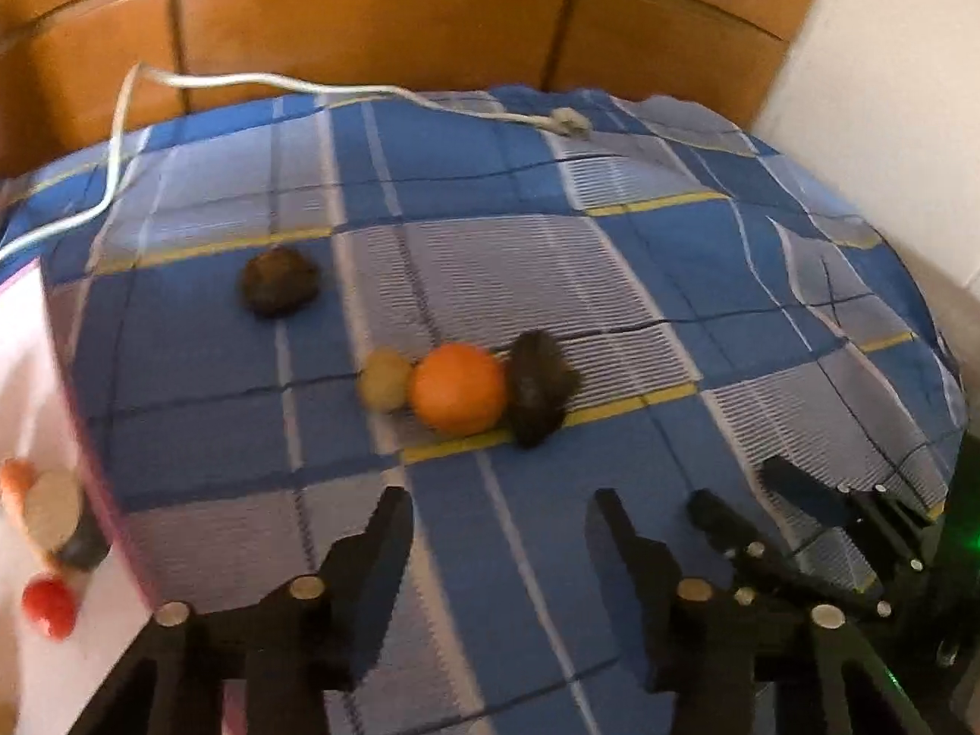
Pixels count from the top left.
Query: If the small yellowish fruit @ [386, 380] and the dark wrinkled fruit @ [538, 387] exchange spots in this image, where does the small yellowish fruit @ [386, 380] sit relative to the dark wrinkled fruit @ [538, 387], left or right?
Result: right
Query: If every pixel's x is replaced by the image width minus x, which side of the small yellowish fruit @ [386, 380] does the dark wrinkled fruit @ [538, 387] land on, right or left?
Result: left
